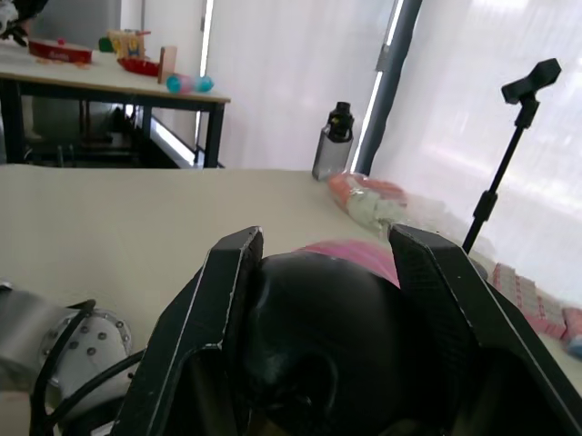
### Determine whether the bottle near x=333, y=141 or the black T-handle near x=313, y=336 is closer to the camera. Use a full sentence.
Of the two, the bottle near x=333, y=141 and the black T-handle near x=313, y=336, the one nearest the camera is the black T-handle.

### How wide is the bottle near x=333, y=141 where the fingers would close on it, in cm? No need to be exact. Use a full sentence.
To grasp the bottle near x=333, y=141, the gripper must open about 9cm.

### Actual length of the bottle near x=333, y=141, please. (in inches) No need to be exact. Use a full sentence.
The longest visible dimension of the bottle near x=333, y=141 is 8in.

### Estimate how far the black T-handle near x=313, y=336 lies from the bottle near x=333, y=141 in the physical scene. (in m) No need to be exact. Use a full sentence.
As the crow flies, the bottle near x=333, y=141 to the black T-handle near x=313, y=336 is 0.89m.

